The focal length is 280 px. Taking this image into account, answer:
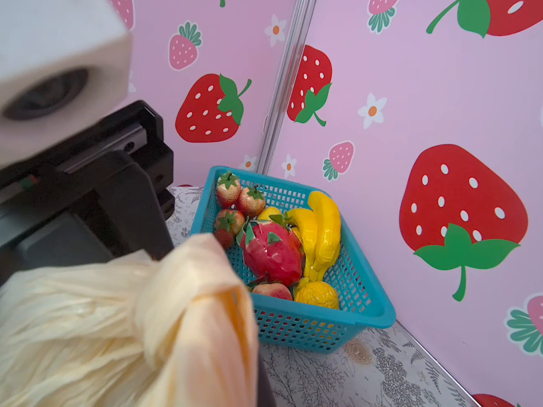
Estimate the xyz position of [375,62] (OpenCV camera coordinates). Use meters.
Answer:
(0.201, -0.260, 0.575)

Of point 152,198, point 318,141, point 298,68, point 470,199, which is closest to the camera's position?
point 152,198

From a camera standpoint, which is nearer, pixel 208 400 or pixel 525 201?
pixel 208 400

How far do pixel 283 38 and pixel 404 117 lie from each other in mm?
380

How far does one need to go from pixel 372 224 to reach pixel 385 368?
24.7cm

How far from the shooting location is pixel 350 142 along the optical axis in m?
0.627

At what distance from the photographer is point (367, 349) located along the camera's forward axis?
43.4 cm

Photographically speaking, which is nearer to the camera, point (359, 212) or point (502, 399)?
point (502, 399)

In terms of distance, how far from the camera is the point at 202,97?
682mm

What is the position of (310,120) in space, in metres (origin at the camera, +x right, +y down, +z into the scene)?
(0.094, -0.196, 0.720)

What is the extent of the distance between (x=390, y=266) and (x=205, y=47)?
59.1 cm

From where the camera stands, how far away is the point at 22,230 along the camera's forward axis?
0.272 feet

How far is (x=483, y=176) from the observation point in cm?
43.8

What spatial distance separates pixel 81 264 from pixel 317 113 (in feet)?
2.214

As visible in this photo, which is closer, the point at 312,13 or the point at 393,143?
the point at 393,143

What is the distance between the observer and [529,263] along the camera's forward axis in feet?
1.306

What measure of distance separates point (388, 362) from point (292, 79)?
637mm

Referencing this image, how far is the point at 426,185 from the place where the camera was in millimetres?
502

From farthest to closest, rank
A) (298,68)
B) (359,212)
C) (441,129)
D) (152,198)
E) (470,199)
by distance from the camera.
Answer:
(298,68) > (359,212) > (441,129) > (470,199) > (152,198)

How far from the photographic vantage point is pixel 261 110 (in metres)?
0.790

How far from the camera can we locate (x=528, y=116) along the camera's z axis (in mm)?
400

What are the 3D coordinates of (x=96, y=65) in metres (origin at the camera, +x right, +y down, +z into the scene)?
(-0.032, -0.024, 0.048)

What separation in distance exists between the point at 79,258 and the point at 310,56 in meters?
0.743
